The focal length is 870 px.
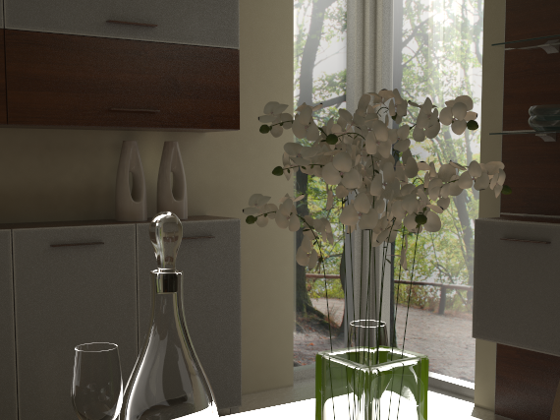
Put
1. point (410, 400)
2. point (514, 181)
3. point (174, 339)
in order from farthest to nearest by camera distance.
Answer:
1. point (514, 181)
2. point (174, 339)
3. point (410, 400)

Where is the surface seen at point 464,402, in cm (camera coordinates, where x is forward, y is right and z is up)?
(468, 100, -105)

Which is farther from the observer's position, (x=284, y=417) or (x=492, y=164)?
(x=284, y=417)

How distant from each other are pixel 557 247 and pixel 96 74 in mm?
2149

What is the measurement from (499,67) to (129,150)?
1.89 metres

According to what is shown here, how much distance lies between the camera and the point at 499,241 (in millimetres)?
3963

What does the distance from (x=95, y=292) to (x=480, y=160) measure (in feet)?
6.80

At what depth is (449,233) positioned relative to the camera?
491cm

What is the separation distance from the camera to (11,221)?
407cm

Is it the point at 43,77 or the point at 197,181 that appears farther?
the point at 197,181

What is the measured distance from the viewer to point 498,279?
3.97m

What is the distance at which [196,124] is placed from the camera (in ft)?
13.9

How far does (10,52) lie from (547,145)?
2468mm

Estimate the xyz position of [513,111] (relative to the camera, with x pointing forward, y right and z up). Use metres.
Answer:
(4.32, 1.15, 0.48)

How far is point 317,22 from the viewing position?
518 centimetres

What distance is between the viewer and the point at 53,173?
418 cm

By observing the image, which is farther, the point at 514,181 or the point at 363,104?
the point at 514,181

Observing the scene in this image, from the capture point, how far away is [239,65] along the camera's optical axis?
4.34m

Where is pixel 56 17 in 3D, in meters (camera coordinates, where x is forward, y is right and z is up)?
(3.81, -0.96, 0.83)

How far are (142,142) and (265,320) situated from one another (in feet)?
4.07

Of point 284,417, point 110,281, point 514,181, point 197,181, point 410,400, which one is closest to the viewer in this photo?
point 410,400

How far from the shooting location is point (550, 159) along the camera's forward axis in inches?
163

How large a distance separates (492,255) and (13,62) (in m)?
2.27
